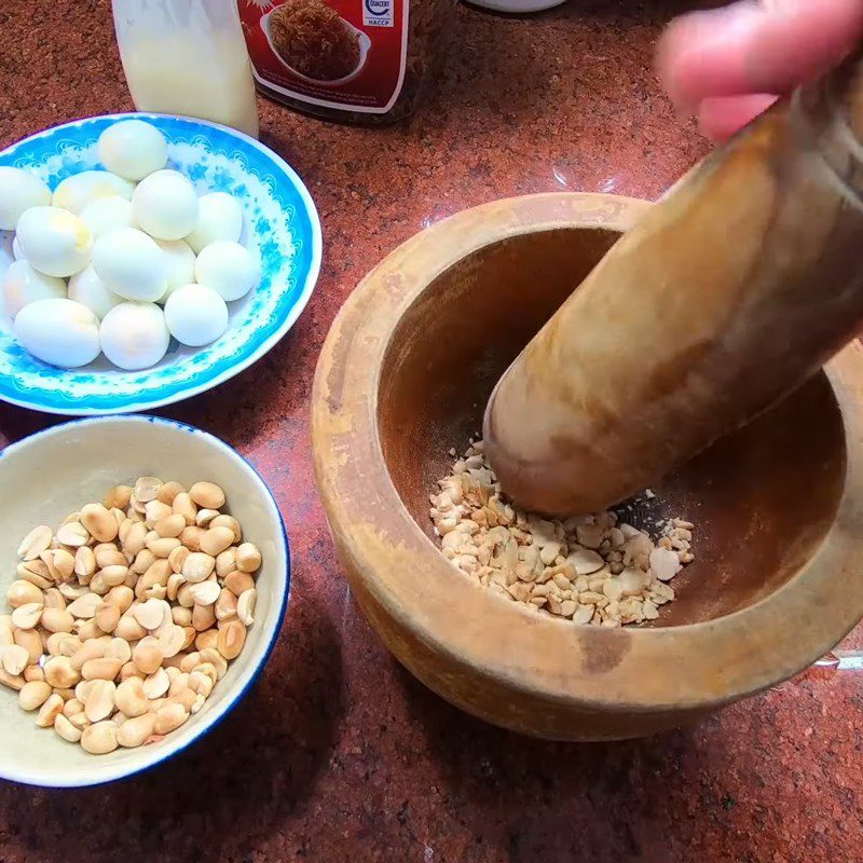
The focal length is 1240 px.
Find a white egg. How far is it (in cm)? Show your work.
Location: (58, 332)
Endpoints: (15, 318), (98, 346)
Size in pixels = √((98 − 15)² + (346 − 318)²) = 88 px
Physical size ≈ 3.1 cm
Distance = focal length × physical size / size in pixels = 1240 × 3.1 / 88 = 43.7 cm
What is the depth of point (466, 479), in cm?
40.8
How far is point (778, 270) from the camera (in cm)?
28.9
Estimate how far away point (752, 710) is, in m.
0.41
